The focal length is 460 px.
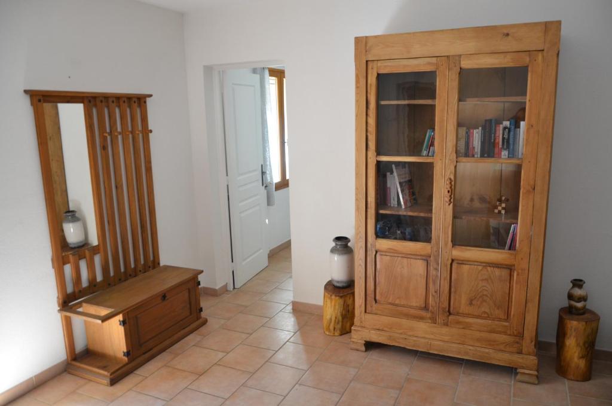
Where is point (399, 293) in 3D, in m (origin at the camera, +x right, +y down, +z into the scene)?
(0.63, 0.61, 3.13)

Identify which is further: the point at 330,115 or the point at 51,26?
the point at 330,115

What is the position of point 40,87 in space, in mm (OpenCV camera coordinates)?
(-1650, -720, 2877)

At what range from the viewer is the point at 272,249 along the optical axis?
220 inches

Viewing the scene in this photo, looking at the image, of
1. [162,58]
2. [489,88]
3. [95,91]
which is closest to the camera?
[489,88]

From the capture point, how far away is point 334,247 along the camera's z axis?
356 cm

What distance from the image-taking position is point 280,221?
227 inches

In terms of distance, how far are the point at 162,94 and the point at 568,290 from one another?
336cm

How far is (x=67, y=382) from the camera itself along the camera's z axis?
118 inches

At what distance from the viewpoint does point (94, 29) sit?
322cm

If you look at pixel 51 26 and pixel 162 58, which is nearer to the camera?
pixel 51 26

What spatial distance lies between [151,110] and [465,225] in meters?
2.56

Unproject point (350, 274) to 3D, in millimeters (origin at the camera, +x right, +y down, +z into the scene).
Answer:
(343, 549, 3572)

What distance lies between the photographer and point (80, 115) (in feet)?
10.2

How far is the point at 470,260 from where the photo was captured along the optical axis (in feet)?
9.56

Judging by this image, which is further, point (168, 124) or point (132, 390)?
point (168, 124)

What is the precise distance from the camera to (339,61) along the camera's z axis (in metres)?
3.49

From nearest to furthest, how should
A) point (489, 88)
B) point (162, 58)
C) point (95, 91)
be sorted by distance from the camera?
point (489, 88), point (95, 91), point (162, 58)

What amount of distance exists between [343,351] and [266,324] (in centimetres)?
74

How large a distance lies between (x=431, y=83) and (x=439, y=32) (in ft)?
0.96

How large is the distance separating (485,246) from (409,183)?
618 millimetres

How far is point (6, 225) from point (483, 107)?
2933mm

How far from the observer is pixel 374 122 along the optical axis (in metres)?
2.99
